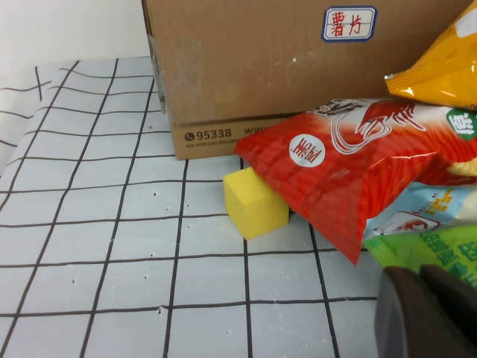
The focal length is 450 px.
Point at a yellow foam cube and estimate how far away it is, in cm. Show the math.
Position in the image: (255, 202)
Edges: (242, 169), (266, 232)
Size in the image = √((266 - 242)² + (232 - 169)²) = 67 px
Real size ≈ 4.6 cm
Depth = focal length × real size / size in the image = 450 × 4.6 / 67 = 30.9 cm
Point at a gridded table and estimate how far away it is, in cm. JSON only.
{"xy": [90, 224], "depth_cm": 32.8}
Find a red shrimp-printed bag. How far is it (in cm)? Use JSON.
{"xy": [358, 165], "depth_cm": 23.4}
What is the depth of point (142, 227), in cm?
32.2
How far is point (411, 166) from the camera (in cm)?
22.9
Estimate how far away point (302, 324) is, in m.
0.255
